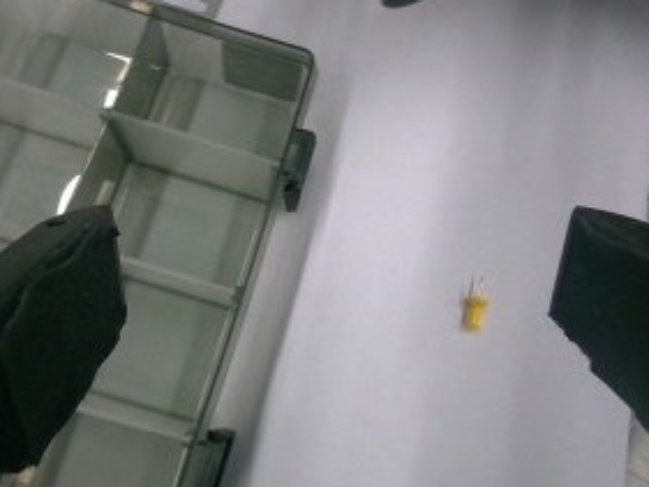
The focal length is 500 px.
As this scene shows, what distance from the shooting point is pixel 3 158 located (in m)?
0.207

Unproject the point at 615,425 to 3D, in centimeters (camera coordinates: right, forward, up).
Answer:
(12.5, 21.9, -7.9)

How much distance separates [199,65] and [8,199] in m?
0.099

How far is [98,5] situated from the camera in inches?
7.66

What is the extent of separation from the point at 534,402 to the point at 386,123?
0.141m

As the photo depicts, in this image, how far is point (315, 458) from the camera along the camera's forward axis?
19.7cm

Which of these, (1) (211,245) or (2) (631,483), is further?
(2) (631,483)

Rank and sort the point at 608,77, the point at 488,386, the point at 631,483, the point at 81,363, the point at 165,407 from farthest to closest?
the point at 608,77
the point at 631,483
the point at 488,386
the point at 165,407
the point at 81,363

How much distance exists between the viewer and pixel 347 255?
220 mm

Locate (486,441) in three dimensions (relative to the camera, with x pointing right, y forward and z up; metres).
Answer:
(0.067, 0.209, -0.082)

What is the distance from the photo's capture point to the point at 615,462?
21.5 centimetres

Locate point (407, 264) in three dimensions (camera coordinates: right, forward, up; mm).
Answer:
(36, 223, -9)

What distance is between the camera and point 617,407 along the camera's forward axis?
22.2cm

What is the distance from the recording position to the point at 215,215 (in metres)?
0.215

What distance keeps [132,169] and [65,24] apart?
69mm

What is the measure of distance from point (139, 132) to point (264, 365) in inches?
4.05

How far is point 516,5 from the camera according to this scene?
270 millimetres

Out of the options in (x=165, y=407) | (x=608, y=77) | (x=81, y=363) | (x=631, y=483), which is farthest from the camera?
(x=608, y=77)

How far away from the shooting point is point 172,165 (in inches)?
8.15

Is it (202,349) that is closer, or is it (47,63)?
(202,349)

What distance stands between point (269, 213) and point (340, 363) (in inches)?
2.84

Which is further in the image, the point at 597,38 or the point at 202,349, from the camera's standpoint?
the point at 597,38

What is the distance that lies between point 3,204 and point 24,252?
15.7cm
